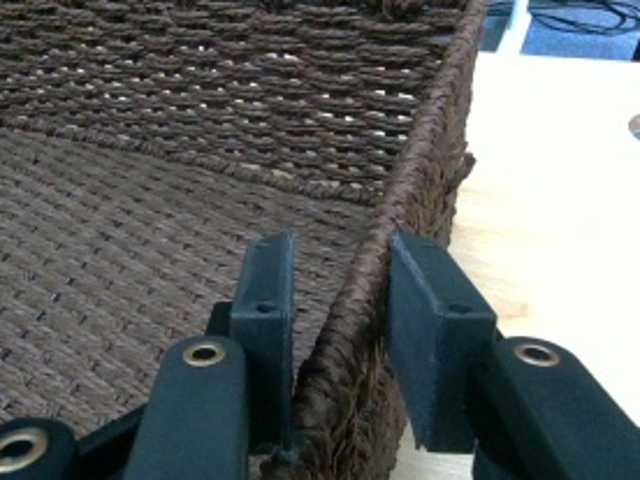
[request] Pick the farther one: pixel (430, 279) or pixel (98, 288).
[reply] I think pixel (98, 288).
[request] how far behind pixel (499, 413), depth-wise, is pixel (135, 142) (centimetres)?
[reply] That's about 25.2 cm.
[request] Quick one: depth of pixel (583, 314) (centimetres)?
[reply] Its depth is about 22.8 cm.
